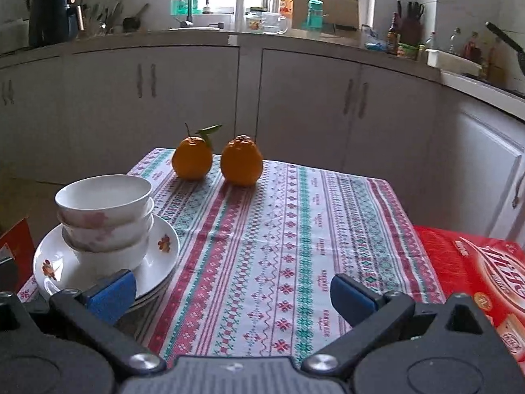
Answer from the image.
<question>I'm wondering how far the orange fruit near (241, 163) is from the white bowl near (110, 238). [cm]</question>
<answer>31.0</answer>
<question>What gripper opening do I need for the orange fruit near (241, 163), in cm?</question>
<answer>7.6</answer>
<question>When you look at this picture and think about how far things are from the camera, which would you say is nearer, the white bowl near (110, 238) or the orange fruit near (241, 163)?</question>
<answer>white bowl</answer>
